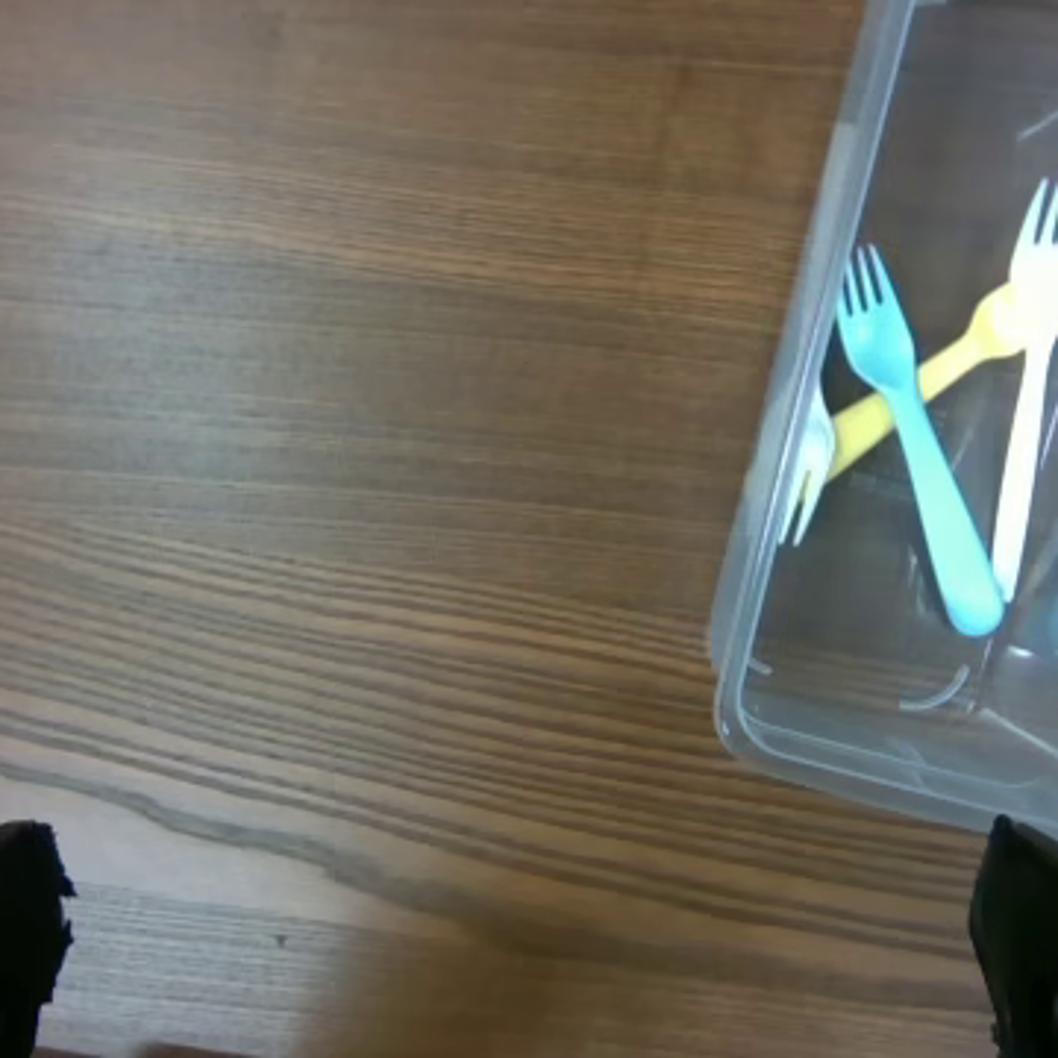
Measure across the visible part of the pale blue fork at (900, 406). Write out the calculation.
Real size: about 15.8 cm
Edges: (851, 266), (980, 635)
Apparent size = sqrt((980 - 851)^2 + (635 - 266)^2) = 391 px
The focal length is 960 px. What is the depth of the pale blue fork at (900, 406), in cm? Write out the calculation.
Depth = focal length * real size / apparent size = 960 * 15.8 / 391 = 38.8 cm
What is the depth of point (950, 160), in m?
0.382
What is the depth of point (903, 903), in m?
0.390
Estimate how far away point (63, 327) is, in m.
0.398
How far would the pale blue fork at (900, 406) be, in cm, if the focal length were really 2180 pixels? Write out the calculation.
Depth = focal length * real size / apparent size = 2180 * 15.8 / 391 = 88.1 cm
